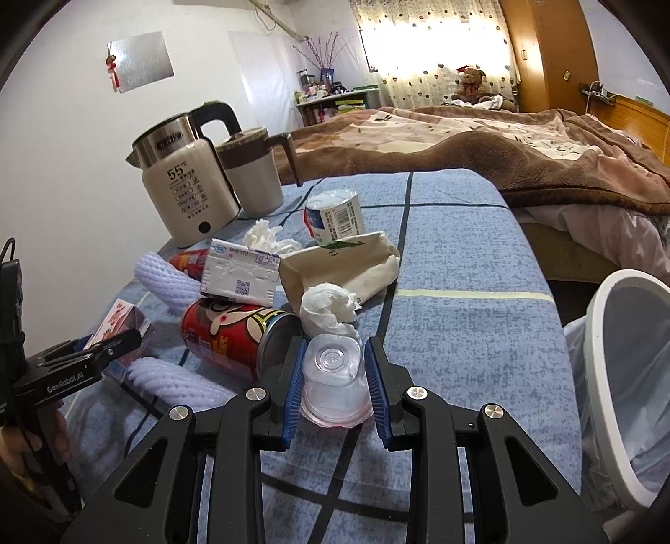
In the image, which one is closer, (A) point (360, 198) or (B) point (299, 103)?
(A) point (360, 198)

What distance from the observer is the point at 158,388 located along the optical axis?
137 mm

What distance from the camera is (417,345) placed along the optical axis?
16.0cm

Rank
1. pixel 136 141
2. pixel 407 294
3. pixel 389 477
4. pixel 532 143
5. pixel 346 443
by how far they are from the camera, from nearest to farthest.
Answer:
pixel 389 477, pixel 346 443, pixel 407 294, pixel 136 141, pixel 532 143

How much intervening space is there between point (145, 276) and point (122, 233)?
3.689 feet

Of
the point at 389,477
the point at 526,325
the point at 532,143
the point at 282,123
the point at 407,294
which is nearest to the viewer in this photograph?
the point at 389,477

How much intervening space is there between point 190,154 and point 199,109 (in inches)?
3.90

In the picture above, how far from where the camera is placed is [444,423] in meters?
0.063

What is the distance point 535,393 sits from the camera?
10.9 cm

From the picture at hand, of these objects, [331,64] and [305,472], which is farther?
[331,64]

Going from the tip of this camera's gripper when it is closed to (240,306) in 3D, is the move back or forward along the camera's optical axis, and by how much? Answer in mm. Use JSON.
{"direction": "forward", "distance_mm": 34}

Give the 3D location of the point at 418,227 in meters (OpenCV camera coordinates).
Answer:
(0.092, -0.059, 0.263)

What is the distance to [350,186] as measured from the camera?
1.264 feet

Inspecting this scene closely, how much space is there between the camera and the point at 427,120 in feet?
3.675

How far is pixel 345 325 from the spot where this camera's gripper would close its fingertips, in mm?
25

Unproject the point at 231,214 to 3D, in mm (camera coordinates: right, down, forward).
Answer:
(-180, -119, 422)

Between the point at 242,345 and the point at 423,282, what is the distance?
0.144m

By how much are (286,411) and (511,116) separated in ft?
6.382

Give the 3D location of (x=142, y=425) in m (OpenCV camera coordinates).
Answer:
(-0.160, 0.121, 0.146)

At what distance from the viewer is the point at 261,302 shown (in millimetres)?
167

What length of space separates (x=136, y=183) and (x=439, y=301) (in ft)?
4.625

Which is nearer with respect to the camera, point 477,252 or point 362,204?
point 477,252

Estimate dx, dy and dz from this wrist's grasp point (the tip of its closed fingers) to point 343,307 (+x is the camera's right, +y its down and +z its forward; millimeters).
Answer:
(5, -21, 28)

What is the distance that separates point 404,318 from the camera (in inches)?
7.07

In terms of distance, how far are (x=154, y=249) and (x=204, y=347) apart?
1298 millimetres

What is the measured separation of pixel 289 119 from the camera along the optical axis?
201.9cm

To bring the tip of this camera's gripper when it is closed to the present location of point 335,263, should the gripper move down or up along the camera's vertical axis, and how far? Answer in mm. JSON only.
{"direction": "up", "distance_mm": 51}
